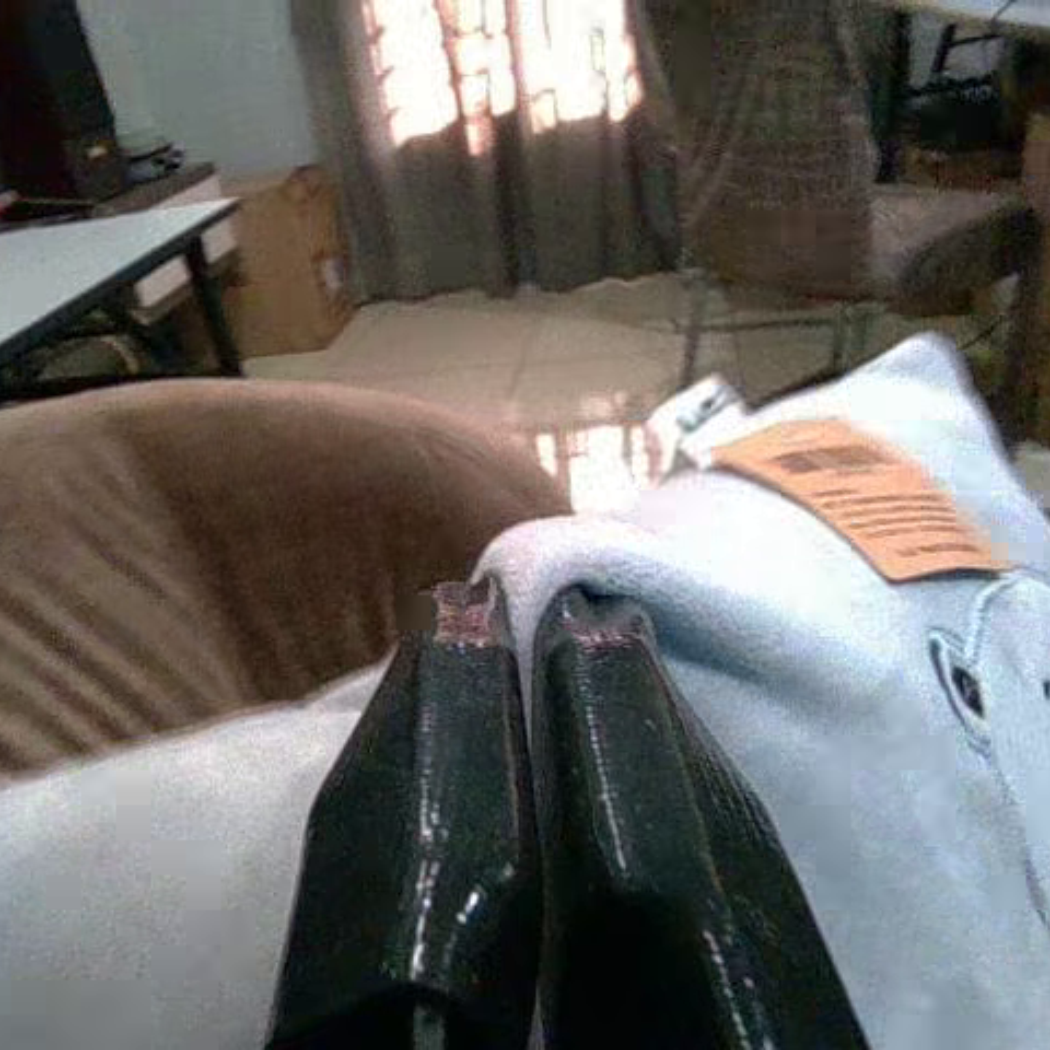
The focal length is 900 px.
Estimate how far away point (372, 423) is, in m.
0.685
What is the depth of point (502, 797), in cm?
6.4
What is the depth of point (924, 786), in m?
0.112
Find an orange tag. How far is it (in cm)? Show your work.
Pixel: (852, 480)
Edge pixels: (766, 431), (978, 570)
Span in the image = √((978 - 766)² + (570 - 431)²) = 254 px
Real span ≈ 4.2 cm
Distance from the camera = focal length × real span / span in the image = 900 × 4.2 / 254 = 14.9 cm
